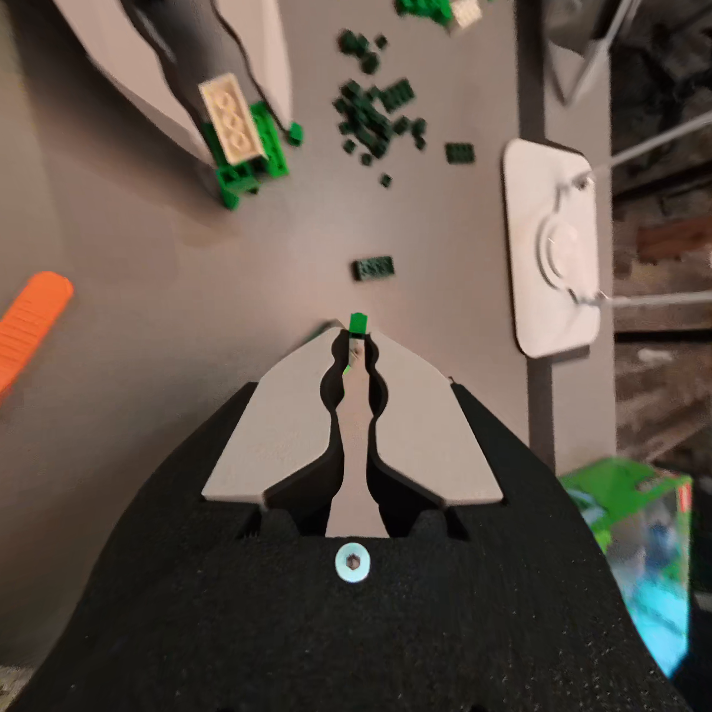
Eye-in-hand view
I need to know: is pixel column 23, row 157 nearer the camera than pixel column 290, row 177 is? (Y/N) Y
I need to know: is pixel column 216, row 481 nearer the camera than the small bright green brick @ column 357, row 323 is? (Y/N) Y
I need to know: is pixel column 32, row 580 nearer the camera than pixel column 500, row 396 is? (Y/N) Y
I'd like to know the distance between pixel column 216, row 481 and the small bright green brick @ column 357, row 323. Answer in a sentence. It's about 3.6 inches.
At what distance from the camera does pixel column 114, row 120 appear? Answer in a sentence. Pixel column 114, row 120 sits about 6.3 inches away.
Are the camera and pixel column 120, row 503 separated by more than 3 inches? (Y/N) Y
